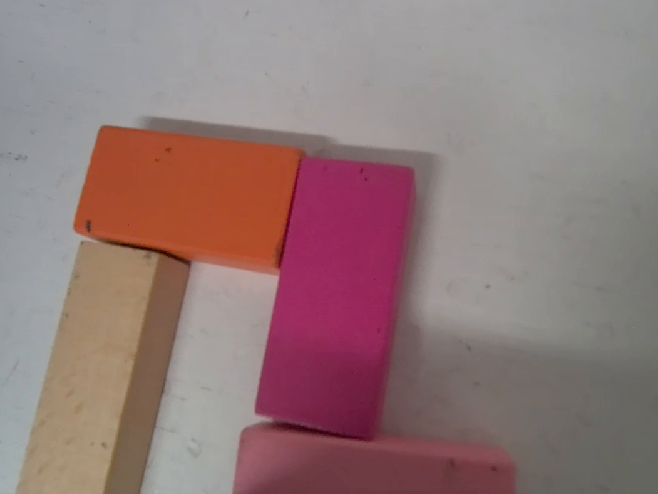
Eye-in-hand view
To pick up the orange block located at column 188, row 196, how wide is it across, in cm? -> 3.0 cm or so.
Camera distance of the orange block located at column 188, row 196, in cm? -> 10.9 cm.
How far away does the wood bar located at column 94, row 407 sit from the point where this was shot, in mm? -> The camera is 105 mm from the wood bar located at column 94, row 407.
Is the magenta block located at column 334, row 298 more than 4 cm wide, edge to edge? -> nope
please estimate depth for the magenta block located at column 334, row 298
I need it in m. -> Approximately 0.098 m.
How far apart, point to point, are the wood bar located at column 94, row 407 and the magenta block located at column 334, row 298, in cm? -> My estimate is 6.6 cm.
